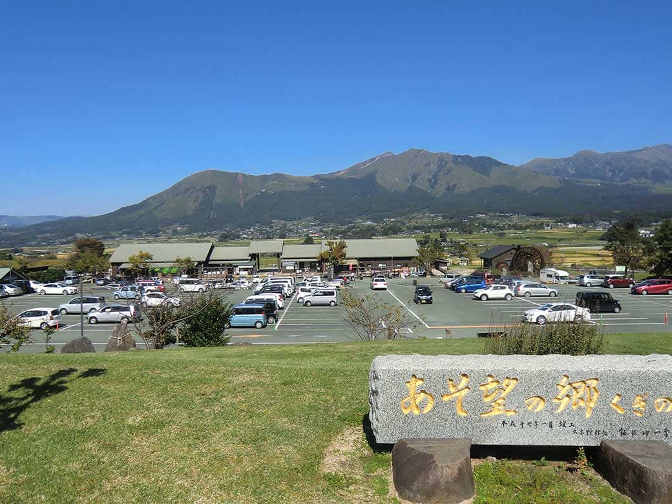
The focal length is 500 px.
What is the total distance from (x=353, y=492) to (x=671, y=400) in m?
4.10

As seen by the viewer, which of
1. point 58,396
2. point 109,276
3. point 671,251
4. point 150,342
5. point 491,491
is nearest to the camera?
point 491,491

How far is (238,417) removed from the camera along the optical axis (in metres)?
7.79

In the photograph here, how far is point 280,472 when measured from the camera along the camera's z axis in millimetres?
6274

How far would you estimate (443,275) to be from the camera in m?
61.9

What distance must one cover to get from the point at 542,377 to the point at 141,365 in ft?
26.2

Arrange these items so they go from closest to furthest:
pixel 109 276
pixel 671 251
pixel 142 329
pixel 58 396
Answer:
pixel 58 396, pixel 142 329, pixel 671 251, pixel 109 276

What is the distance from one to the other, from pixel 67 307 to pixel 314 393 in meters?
32.5

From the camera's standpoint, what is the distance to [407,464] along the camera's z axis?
5897mm

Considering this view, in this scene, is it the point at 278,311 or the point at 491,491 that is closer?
the point at 491,491

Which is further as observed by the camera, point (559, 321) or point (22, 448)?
point (559, 321)

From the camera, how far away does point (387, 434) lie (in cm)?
649

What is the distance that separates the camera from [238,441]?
276 inches

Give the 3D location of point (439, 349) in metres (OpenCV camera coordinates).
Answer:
(3.15, 2.98, 15.40)

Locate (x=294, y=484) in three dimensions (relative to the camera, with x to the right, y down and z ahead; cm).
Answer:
(-49, 279, 604)

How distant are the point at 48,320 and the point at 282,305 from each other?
1526 cm

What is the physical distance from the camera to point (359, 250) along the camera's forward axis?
72.2 metres

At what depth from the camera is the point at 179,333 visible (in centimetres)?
1963

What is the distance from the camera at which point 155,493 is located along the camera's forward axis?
5.87 meters

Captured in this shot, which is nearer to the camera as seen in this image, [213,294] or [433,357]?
[433,357]

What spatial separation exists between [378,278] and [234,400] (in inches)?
1679

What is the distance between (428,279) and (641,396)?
2117 inches

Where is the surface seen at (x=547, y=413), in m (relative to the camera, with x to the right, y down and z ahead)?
(2.68, 2.05, 6.40)
